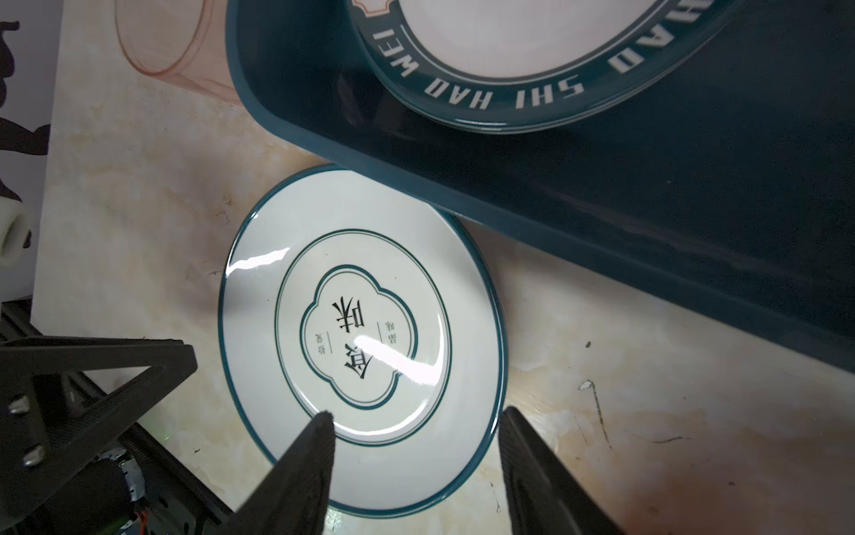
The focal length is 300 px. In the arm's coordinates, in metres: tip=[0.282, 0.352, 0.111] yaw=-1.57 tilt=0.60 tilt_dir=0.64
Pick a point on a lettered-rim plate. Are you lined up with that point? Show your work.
Lettered-rim plate: pixel (535, 101)
Going straight down, the gripper lands at: (465, 351)
Offset right in the picture ≈ 0.037 m
Offset up in the picture ≈ 0.113 m
Picture right, in the arm's axes = (cos(yaw), sin(yaw)) = (cos(-1.57), sin(-1.57)) = (0.001, -1.000)
Picture up, in the arm's axes = (-sin(yaw), cos(yaw)) = (1.000, 0.001)
Move = offset right * picture right + offset up * picture up = 0.037 * (0.001, -1.000) + 0.113 * (1.000, 0.001) = (0.113, -0.037) m
New position = tip + move = (0.282, 0.352) + (0.113, -0.037) = (0.395, 0.315) m
Length of the move = sqrt(0.113^2 + (-0.037)^2) = 0.119 m
Lined up (within 0.02 m)? 0.119 >= 0.02, so no
